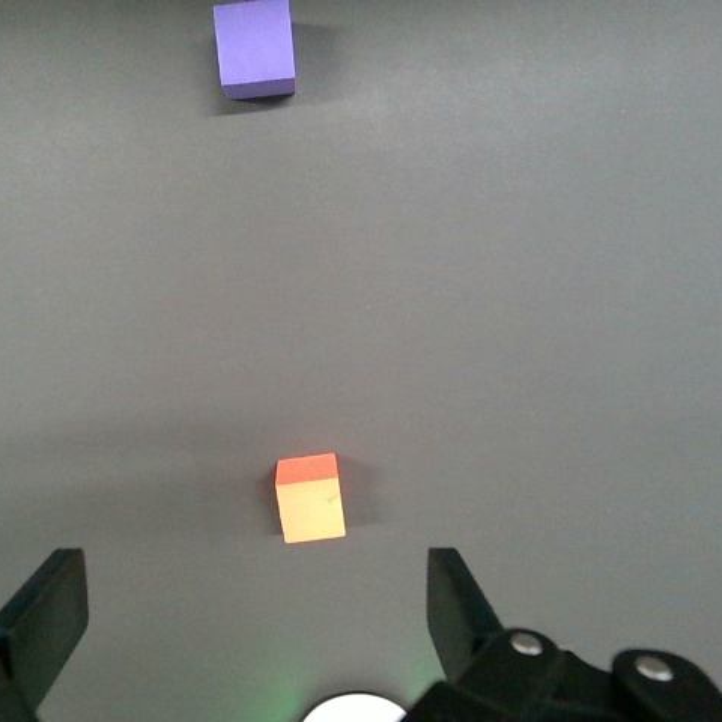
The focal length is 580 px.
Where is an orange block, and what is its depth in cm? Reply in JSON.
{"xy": [307, 480], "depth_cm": 55.6}
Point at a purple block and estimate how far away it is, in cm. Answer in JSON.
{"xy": [254, 30], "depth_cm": 46.5}
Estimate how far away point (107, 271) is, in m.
0.57
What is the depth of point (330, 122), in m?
0.53
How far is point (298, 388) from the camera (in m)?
0.59
